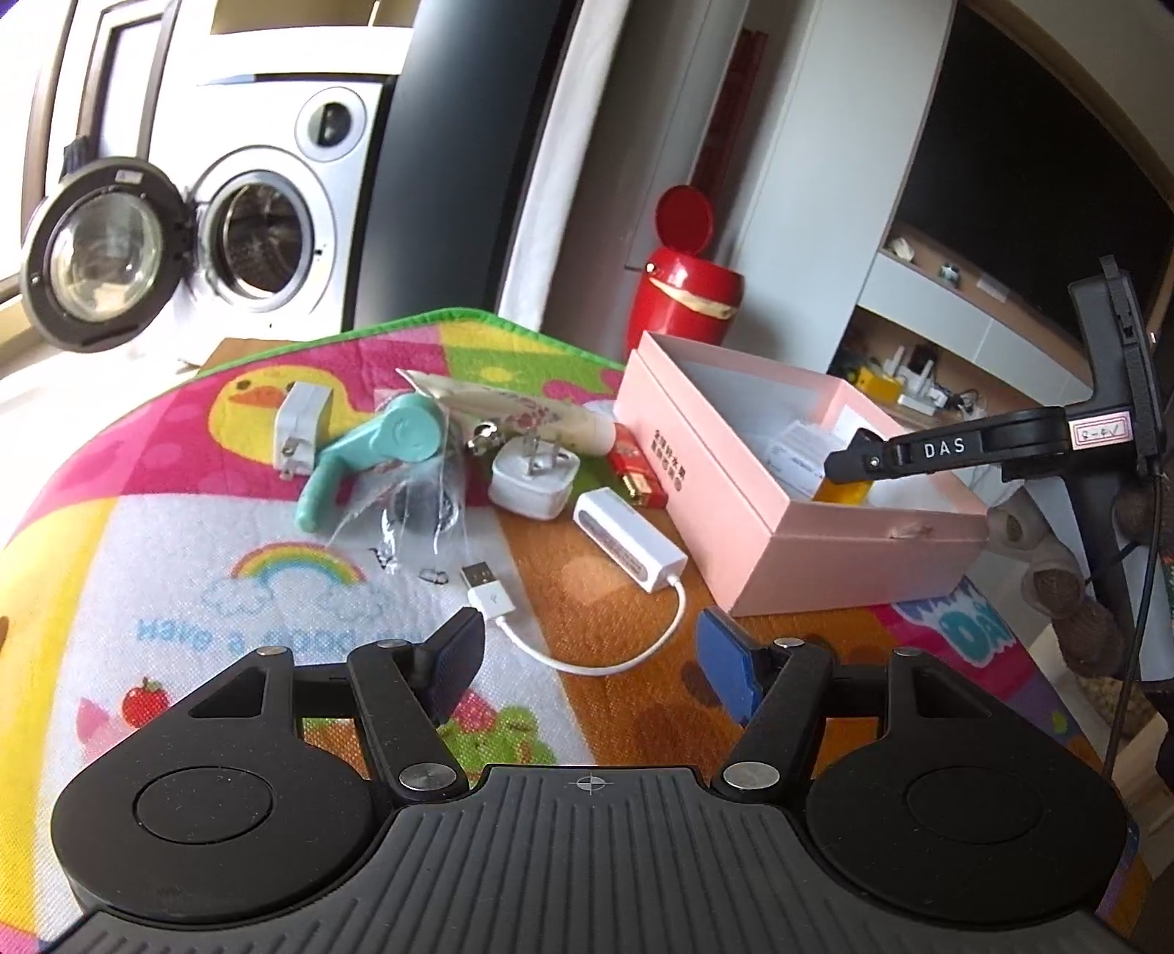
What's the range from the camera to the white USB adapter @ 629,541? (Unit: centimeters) 25.7 cm
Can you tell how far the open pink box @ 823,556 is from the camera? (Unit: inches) 9.7 in
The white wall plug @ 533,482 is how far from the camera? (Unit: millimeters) 268 mm
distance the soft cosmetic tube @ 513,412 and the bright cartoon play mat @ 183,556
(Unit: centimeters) 17.4 cm
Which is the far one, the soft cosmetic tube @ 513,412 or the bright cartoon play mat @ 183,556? The soft cosmetic tube
